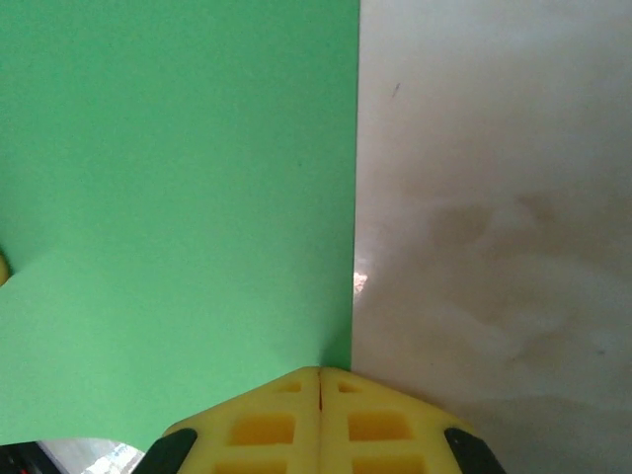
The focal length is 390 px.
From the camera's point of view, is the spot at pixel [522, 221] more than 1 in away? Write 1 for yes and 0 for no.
1
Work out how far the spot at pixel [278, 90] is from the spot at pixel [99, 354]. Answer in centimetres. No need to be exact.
14
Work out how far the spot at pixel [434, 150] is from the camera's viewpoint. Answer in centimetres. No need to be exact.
6
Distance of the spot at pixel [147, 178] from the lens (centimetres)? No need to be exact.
11
